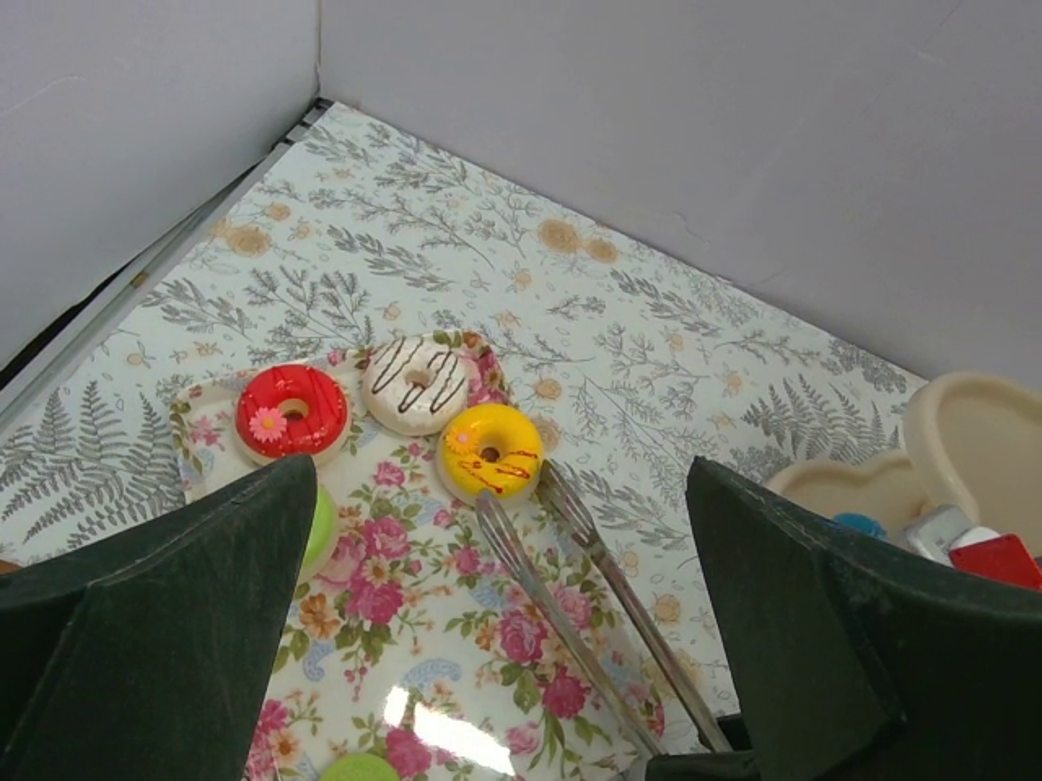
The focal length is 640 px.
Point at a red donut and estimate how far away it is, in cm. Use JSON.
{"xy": [295, 410], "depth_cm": 39.6}
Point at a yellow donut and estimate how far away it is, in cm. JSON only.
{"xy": [490, 448], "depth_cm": 40.5}
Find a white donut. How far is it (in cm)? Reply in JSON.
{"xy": [414, 381], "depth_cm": 41.4}
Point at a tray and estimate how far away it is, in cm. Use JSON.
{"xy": [417, 659], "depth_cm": 35.4}
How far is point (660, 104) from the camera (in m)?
0.483
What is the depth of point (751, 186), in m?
0.510
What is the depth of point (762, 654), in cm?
10.7
